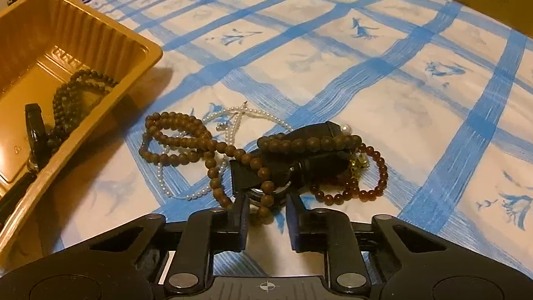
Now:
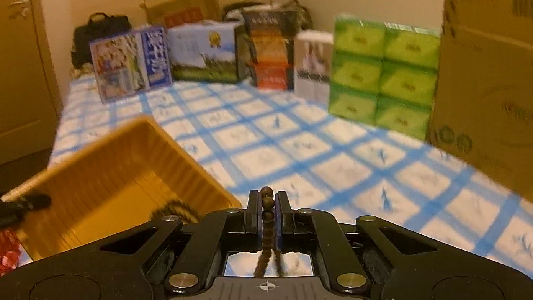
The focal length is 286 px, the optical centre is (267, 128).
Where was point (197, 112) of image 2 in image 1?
[128, 1]
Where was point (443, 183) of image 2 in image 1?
[428, 13]
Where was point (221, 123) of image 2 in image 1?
[153, 2]
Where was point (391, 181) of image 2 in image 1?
[363, 11]
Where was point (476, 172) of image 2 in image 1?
[465, 7]
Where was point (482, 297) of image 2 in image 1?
on the gripper
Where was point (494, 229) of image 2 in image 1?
[507, 60]
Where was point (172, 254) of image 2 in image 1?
on the gripper
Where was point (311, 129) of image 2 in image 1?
out of view
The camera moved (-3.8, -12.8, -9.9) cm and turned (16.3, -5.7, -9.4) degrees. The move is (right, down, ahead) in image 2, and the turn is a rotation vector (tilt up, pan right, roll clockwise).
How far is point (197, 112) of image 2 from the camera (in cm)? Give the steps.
Same point in image 1: (128, 1)
Lens distortion: too large to triangulate
Depth by eye ≈ 78.3 cm
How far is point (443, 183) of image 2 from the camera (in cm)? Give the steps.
Same point in image 1: (428, 13)
Lens distortion: too large to triangulate
Depth by eye ≈ 45.3 cm
